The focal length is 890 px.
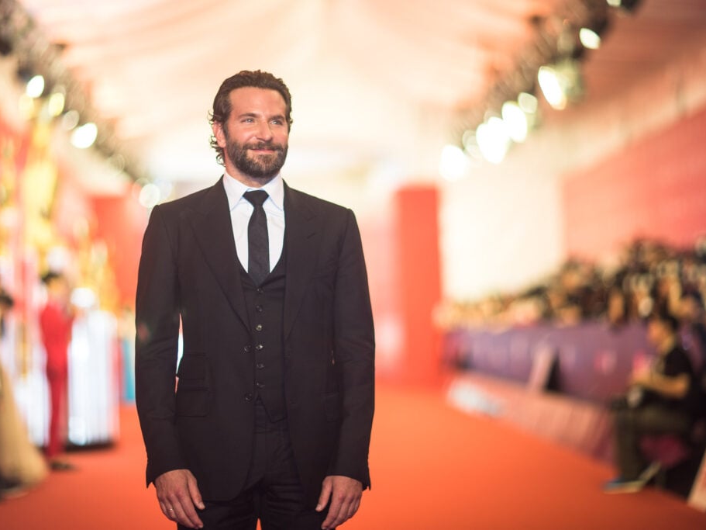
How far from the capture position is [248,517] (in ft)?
5.58

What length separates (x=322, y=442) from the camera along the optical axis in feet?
5.55

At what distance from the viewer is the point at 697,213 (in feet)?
26.6

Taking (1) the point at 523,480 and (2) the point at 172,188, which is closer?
(1) the point at 523,480

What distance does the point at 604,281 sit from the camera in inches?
282

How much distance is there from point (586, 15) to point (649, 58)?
276cm

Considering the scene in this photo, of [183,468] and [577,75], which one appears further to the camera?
[577,75]

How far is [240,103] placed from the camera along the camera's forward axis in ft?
5.64

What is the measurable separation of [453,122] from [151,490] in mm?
7142

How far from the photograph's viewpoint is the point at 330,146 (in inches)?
557

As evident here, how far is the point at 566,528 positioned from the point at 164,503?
2.96m

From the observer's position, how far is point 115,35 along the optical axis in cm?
770

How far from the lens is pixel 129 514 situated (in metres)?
4.19

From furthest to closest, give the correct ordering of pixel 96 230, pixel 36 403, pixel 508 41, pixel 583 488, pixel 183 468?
pixel 96 230 → pixel 508 41 → pixel 36 403 → pixel 583 488 → pixel 183 468

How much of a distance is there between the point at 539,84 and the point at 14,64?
4808 millimetres

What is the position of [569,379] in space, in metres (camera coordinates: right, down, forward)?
(1.79, 0.95, 7.45)

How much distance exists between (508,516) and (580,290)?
10.8ft

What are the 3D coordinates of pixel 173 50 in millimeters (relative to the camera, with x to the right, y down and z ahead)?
(-1725, -2068, 8592)

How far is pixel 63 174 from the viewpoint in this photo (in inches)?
454

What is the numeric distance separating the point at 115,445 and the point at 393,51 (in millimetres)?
5388

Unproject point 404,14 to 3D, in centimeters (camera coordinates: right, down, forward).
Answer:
(50, -240, 860)

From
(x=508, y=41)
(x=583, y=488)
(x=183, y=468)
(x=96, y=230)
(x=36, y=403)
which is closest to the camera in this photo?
(x=183, y=468)
